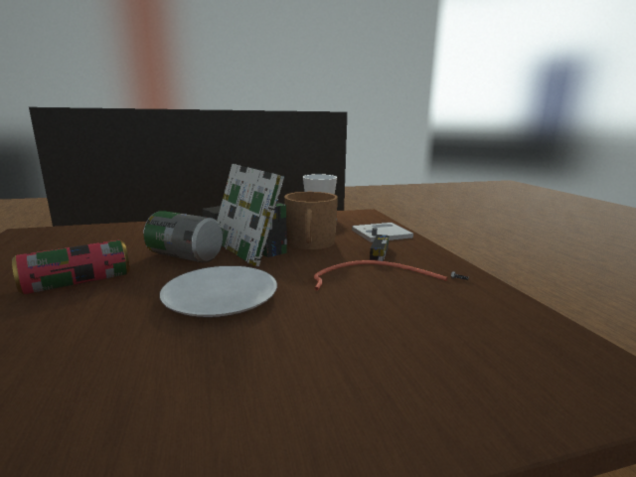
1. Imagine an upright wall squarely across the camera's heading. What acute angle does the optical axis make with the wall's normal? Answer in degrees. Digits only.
18
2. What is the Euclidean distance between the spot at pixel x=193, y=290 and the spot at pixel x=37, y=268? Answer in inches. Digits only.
7.8
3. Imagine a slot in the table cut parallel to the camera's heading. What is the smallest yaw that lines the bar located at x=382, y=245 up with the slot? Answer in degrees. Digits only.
16
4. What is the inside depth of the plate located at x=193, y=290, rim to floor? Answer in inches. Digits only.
0.4
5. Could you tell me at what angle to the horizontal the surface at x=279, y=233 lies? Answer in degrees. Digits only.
90
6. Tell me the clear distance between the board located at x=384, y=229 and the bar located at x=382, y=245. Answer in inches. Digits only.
1.0
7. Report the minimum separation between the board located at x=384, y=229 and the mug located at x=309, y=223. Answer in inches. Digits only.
2.4
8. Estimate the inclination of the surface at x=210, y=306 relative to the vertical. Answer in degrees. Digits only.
90
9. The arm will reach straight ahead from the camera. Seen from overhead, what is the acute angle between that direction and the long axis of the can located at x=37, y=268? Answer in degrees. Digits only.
55
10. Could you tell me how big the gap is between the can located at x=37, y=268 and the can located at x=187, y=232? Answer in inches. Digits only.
1.7
